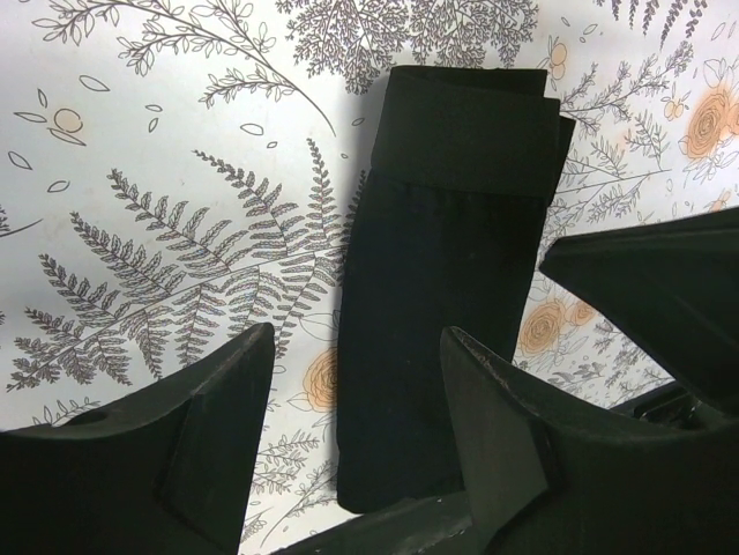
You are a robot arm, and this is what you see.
Judge whether the spot at pixel 378,402 lies more than 0.12 m away from the camera. True or false? true
Distance, the spot at pixel 555,421 to the spot at pixel 25,377? Report lengths in meters. Leave out the unit. 0.18
Is the spot at pixel 642,405 nearer the camera than the spot at pixel 25,377, or is it the reverse? spot at pixel 25,377
Which of the spot at pixel 555,421 and the spot at pixel 198,117 is the camera farther from? spot at pixel 198,117
Am I right that the spot at pixel 39,41 is closer to the camera than the spot at pixel 60,278, or not? True or false? true
Let me check the distance from the spot at pixel 378,402 to the spot at pixel 60,278. Report lengths in meters. Leave out the unit. 0.15
